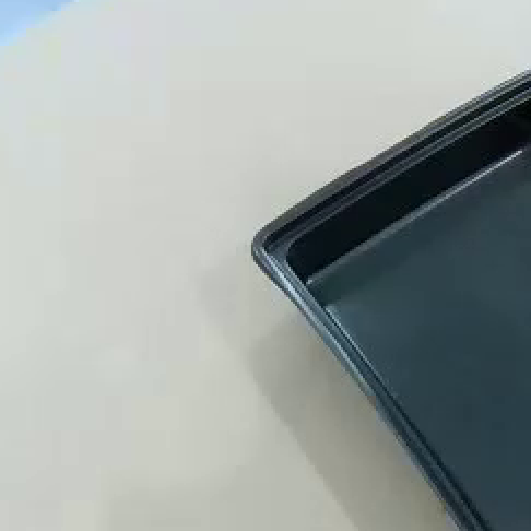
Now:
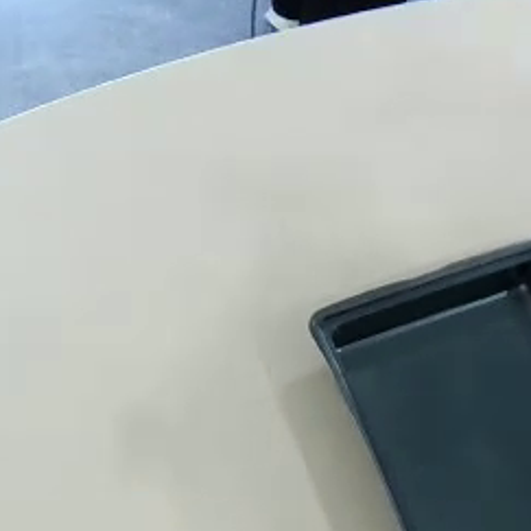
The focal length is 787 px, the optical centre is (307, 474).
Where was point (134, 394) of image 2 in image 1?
[58, 408]
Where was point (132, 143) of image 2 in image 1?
[11, 112]
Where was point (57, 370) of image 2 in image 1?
out of view
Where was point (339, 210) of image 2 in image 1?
[275, 110]
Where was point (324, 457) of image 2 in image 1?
[323, 430]
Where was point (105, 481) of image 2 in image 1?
out of view
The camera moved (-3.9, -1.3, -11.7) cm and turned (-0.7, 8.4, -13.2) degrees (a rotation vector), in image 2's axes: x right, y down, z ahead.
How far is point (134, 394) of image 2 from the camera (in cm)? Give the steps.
Same point in image 1: (58, 408)
Lens distortion: too large to triangulate
Estimated depth: about 38.5 cm
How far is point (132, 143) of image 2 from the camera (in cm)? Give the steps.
Same point in image 1: (11, 112)
Lens distortion: too large to triangulate
Estimated depth: about 41.0 cm
